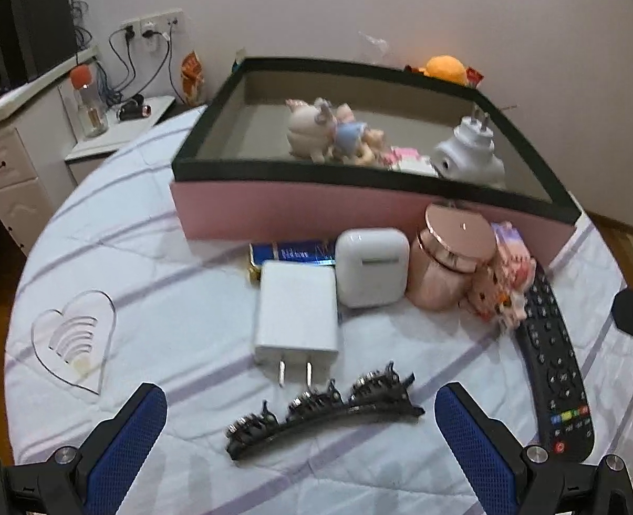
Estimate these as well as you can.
farther from camera: point (165, 123) or point (569, 379)?
Point (165, 123)
farther from camera: point (340, 254) or point (195, 70)?
Point (195, 70)
farther from camera: point (449, 359) or point (80, 151)?
Point (80, 151)
What distance separates point (47, 128) from the camera?
68.2 centimeters
Roughly how far is point (340, 254) from point (195, 70) in the actual scene?
110.2 centimeters
What is the distance between point (449, 359) and point (165, 123), measured point to point?
36.1 centimeters
